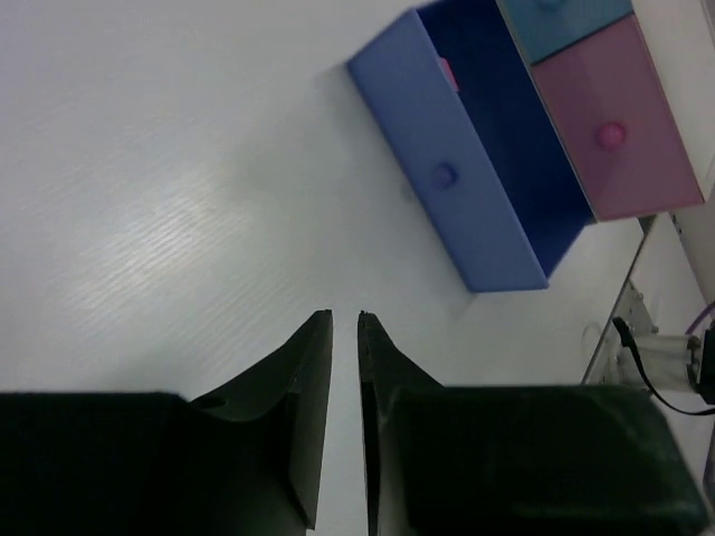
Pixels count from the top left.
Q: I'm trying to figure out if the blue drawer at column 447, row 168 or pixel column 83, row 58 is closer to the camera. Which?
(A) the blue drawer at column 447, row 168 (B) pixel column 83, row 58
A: B
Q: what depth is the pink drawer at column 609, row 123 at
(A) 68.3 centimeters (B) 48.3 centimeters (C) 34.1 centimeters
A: C
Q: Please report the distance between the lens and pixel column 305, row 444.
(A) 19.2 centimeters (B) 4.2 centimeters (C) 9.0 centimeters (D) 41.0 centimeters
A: C
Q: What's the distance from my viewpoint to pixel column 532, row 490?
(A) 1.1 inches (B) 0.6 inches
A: A
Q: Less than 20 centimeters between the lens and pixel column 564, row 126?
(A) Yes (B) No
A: B
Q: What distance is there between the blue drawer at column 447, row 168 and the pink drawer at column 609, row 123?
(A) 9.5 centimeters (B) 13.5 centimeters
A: B
